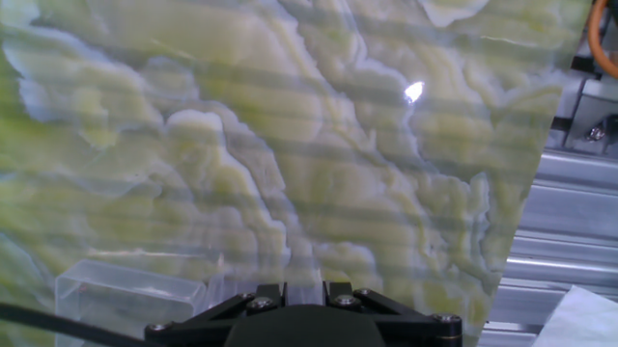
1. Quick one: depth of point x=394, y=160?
28.3 cm
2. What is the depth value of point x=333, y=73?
26.2 cm
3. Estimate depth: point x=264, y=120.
26.6 cm
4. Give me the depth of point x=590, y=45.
26.7 cm
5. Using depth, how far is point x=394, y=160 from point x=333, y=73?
6.9 cm
